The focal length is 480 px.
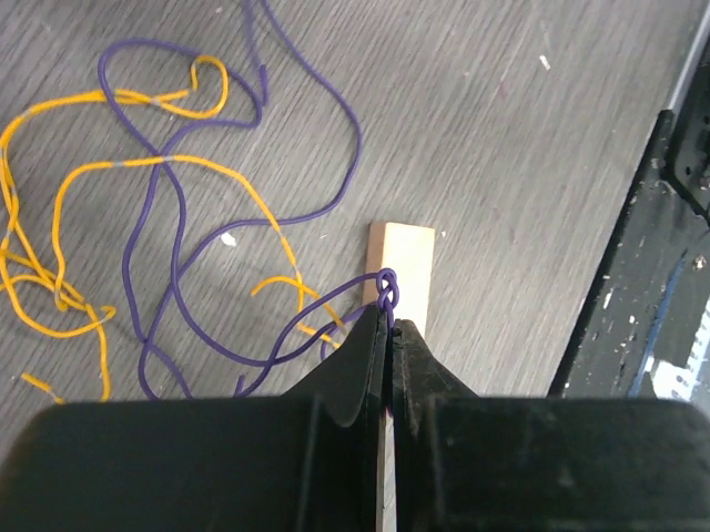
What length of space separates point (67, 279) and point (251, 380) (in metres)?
0.07

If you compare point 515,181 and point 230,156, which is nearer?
point 230,156

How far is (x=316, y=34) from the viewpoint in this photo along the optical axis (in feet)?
0.63

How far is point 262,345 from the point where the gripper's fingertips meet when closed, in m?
0.06

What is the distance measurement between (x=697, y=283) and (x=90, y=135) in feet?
1.19

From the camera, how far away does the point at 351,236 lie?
0.20 m

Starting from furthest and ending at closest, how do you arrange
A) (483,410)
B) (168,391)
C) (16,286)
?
(168,391), (16,286), (483,410)

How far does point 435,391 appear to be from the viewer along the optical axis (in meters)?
0.08

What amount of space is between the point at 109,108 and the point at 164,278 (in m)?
0.06

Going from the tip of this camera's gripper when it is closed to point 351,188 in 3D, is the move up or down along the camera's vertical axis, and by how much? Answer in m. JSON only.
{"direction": "up", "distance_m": 0.051}

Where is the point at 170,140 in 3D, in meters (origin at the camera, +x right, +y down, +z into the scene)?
(-0.064, -0.044, 0.172)

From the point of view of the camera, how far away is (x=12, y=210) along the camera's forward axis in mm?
155

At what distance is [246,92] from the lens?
18.2cm

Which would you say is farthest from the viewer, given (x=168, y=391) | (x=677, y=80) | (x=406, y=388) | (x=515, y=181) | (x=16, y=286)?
(x=677, y=80)

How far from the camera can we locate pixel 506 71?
0.767 feet

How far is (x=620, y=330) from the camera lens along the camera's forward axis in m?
0.28

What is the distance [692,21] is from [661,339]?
21.5cm

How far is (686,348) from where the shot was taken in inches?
12.28

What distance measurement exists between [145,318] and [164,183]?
0.155ft

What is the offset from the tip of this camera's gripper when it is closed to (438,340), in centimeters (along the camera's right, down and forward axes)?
(2.9, 1.7, 7.7)

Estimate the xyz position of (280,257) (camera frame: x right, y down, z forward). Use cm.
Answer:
(-2.9, -0.3, 19.1)

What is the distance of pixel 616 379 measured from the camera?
0.930ft

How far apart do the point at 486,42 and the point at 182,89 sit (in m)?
0.14

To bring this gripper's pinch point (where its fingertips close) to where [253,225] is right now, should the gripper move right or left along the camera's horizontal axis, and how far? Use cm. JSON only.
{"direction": "left", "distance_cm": 4.9}

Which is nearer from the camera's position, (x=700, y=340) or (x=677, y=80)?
(x=677, y=80)

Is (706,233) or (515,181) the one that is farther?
(706,233)

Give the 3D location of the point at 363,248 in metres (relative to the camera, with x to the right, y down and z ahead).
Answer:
(0.004, -0.007, 0.206)
